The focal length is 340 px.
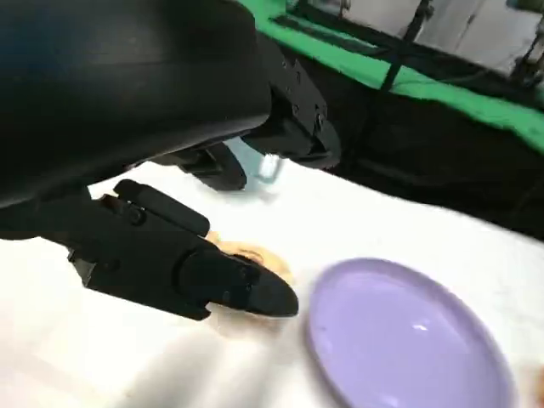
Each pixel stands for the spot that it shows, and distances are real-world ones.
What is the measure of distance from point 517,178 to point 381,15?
3.236ft

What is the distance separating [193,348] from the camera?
0.285 m

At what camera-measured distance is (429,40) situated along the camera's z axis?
1.594 meters

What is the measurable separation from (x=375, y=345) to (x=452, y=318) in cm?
10.3

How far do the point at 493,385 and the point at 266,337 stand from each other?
8.26 inches

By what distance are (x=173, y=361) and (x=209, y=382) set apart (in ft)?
0.112

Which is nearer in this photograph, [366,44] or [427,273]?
[427,273]

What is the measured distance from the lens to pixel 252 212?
1.499ft

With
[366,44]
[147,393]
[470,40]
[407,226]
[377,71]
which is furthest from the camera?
[470,40]

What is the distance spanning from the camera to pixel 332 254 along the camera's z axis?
424 mm

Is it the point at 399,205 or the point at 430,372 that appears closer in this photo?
the point at 430,372

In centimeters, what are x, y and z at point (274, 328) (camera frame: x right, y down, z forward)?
(-0.2, 11.8, 31.9)

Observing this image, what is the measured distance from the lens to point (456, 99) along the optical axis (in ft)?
2.645

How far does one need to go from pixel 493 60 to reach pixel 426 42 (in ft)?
1.023

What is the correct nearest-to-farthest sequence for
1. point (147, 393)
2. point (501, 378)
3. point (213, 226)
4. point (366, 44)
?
point (147, 393), point (501, 378), point (213, 226), point (366, 44)

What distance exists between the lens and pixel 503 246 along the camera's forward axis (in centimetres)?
53.2

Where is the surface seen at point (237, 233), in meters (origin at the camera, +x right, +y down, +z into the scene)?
(-0.048, 0.035, 0.417)

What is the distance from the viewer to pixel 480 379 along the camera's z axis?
0.307 metres

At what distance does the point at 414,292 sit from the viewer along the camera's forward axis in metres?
0.385

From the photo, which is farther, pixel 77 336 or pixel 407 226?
pixel 407 226

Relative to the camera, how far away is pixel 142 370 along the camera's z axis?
0.262 metres

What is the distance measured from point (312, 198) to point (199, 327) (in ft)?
0.901

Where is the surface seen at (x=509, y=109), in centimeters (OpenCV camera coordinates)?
(60.1, -24.9, 85.3)
